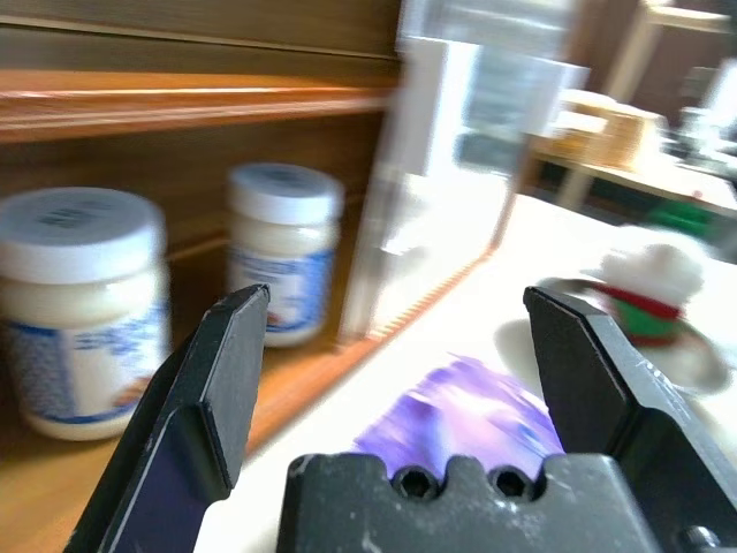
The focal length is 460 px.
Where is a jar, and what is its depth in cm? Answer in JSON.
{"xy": [83, 267], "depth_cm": 16.6}
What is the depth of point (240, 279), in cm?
25.6
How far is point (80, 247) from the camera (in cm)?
16.1
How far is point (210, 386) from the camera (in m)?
0.071
